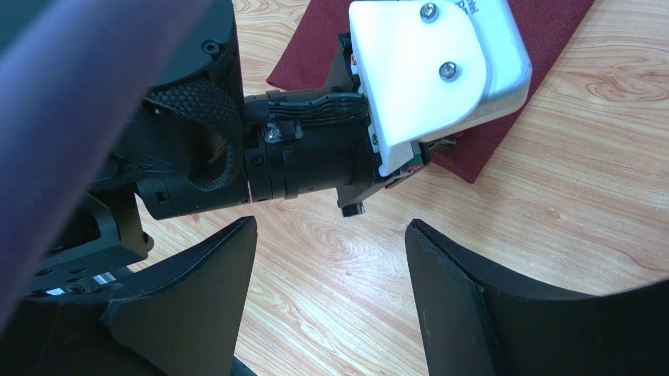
Ignoring sideways offset, the dark red napkin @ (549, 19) is ahead of the fingertips along the gripper's pointing direction by 7 inches.
Taken left-right from the claw, the dark red napkin is located 7 inches right.
